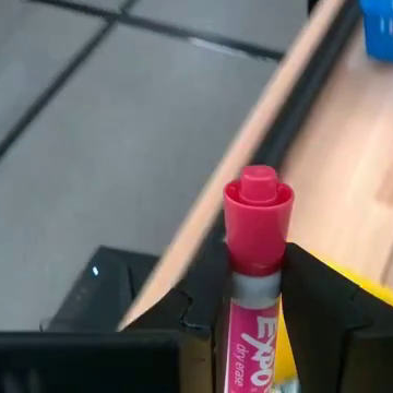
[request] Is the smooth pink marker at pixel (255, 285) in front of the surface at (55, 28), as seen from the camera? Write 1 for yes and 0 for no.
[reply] 1
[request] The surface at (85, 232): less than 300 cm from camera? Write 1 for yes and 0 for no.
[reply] 1
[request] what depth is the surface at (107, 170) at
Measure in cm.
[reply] Roughly 144.9 cm.
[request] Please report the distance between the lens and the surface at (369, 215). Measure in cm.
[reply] 24.0 cm, roughly.
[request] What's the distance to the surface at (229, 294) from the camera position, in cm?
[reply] It's about 8.2 cm away.
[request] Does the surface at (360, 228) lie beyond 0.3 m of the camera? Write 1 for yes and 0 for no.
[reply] 0
